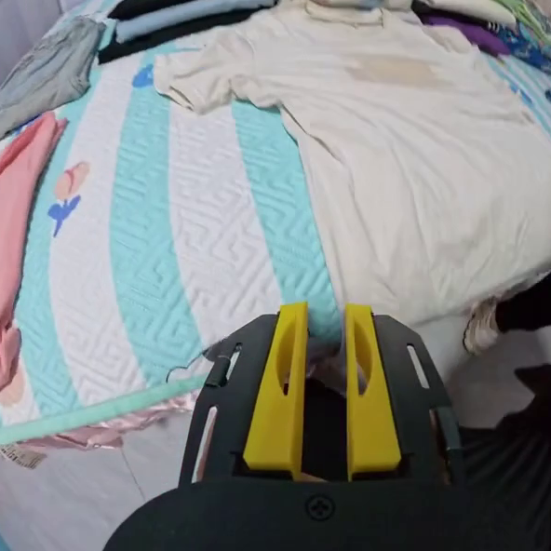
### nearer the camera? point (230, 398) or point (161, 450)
Point (230, 398).

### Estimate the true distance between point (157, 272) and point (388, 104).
About 373 millimeters.

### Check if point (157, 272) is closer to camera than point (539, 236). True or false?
True.

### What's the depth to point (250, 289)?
About 243 millimeters.

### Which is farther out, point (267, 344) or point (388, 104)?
Point (388, 104).

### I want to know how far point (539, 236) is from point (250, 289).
About 462 millimeters.

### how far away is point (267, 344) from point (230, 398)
About 27 millimeters.

